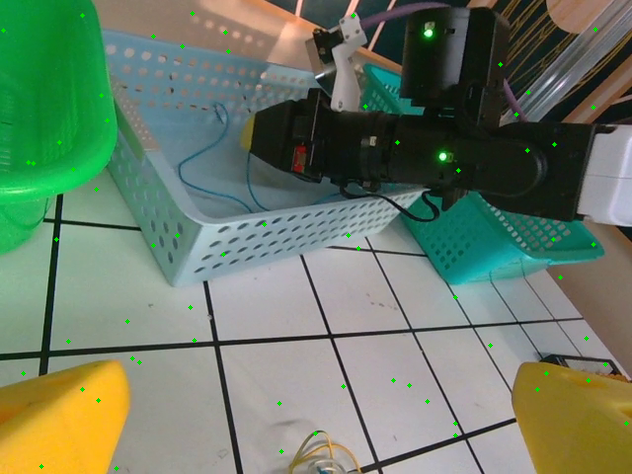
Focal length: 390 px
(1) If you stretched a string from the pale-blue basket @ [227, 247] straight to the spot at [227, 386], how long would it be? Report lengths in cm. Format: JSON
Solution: {"estimate_cm": 9.2}
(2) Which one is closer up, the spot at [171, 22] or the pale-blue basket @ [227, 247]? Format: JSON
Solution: {"estimate": "pale-blue basket @ [227, 247]"}
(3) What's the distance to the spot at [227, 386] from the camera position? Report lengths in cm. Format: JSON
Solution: {"estimate_cm": 25.5}
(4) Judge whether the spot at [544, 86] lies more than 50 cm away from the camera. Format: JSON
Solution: {"estimate": true}
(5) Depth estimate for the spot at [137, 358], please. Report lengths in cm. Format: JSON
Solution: {"estimate_cm": 23.8}
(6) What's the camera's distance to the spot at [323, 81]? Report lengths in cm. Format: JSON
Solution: {"estimate_cm": 33.4}
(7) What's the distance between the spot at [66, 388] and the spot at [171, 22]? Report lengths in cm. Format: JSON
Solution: {"estimate_cm": 50.3}
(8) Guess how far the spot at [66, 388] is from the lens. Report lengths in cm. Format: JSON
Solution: {"estimate_cm": 7.6}
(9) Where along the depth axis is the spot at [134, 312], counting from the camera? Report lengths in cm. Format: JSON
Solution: {"estimate_cm": 25.7}
